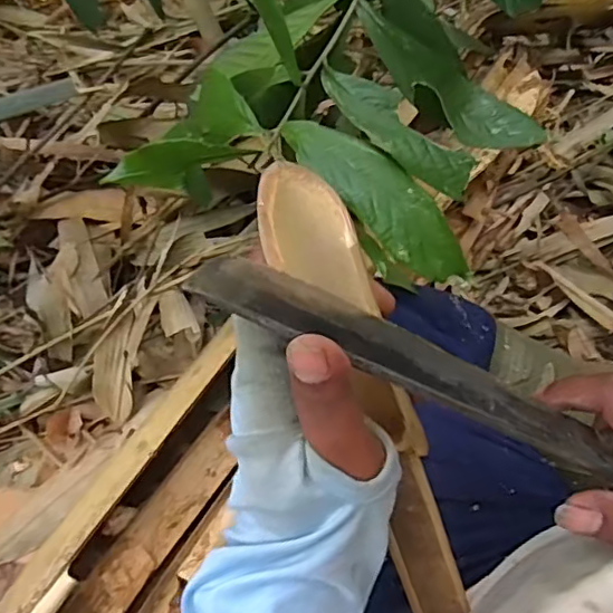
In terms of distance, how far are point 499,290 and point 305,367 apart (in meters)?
0.503

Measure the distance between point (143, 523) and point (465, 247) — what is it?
42.5cm

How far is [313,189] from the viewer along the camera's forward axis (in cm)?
26.3

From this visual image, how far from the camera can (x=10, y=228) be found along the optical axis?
28.44 inches

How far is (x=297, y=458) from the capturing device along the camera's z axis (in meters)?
0.243

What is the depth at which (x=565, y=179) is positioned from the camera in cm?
71.5

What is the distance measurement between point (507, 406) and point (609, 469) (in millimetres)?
61

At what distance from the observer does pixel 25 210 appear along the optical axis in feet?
2.294

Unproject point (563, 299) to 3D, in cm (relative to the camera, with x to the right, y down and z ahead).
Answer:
(27.5, -0.7, 65.5)

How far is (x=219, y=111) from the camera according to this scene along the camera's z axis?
1.637 feet

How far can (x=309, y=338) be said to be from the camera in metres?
0.220

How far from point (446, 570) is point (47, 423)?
42.3 cm

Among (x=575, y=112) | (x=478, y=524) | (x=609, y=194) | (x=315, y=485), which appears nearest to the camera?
(x=315, y=485)

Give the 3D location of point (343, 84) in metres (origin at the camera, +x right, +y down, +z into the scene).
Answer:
(0.028, -0.167, 0.462)

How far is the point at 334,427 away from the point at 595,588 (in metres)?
0.148

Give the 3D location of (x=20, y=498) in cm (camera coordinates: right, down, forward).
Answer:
(-25.9, 17.4, 61.0)

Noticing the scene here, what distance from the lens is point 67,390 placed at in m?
0.613

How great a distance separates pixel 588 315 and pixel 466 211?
0.175 m

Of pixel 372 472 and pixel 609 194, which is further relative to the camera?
pixel 609 194

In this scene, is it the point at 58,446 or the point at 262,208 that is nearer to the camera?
the point at 262,208

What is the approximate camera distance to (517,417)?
268 mm

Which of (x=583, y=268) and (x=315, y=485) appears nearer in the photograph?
(x=315, y=485)

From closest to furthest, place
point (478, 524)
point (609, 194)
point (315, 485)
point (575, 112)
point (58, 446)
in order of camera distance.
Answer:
1. point (315, 485)
2. point (478, 524)
3. point (58, 446)
4. point (609, 194)
5. point (575, 112)
